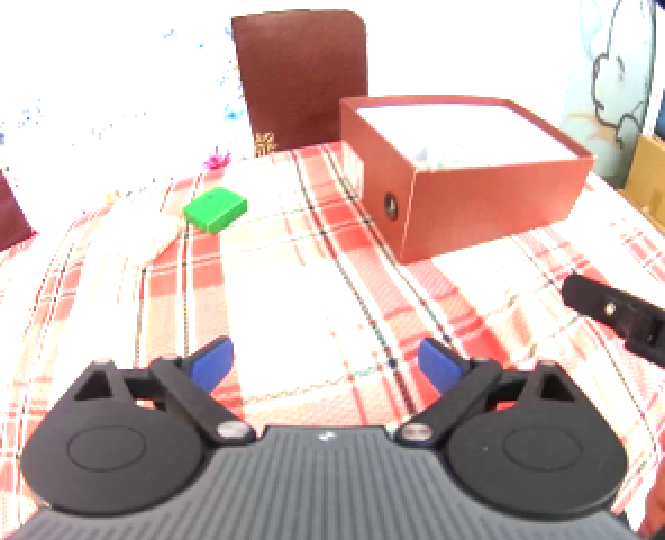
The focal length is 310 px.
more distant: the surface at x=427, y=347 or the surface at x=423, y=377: The surface at x=423, y=377
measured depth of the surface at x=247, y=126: 43.1 centimeters
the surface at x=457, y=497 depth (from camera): 4.1 centimeters
